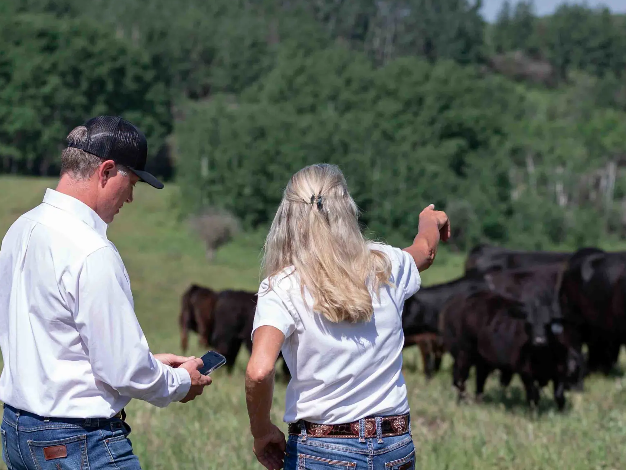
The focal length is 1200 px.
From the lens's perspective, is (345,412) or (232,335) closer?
(345,412)

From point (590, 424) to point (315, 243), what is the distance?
8851 millimetres

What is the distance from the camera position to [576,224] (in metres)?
73.2

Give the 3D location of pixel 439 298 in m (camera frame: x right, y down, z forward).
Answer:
(1.93, 0.98, 18.22)

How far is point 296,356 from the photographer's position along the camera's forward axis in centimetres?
433

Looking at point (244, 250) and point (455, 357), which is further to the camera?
point (244, 250)

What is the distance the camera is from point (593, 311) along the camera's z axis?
1854 centimetres

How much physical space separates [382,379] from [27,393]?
1.27 m

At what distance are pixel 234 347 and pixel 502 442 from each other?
27.5 feet

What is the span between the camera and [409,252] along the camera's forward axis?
496 cm

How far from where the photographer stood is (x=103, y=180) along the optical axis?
173 inches

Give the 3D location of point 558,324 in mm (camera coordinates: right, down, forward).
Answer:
(2990, 1085, 14435)

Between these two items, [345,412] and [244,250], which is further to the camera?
[244,250]

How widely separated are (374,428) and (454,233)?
6590 cm

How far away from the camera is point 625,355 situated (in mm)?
24061

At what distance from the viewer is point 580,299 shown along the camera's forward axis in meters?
18.8

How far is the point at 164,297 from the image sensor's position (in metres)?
48.1

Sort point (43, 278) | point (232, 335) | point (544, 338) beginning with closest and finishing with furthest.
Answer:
point (43, 278)
point (544, 338)
point (232, 335)

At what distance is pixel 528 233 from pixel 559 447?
62969 millimetres

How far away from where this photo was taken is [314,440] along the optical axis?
13.9ft

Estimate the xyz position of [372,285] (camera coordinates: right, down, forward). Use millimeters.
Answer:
(215, 184, 4334)

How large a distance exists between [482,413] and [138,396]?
380 inches

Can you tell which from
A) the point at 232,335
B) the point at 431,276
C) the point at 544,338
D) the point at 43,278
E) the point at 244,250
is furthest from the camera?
the point at 244,250
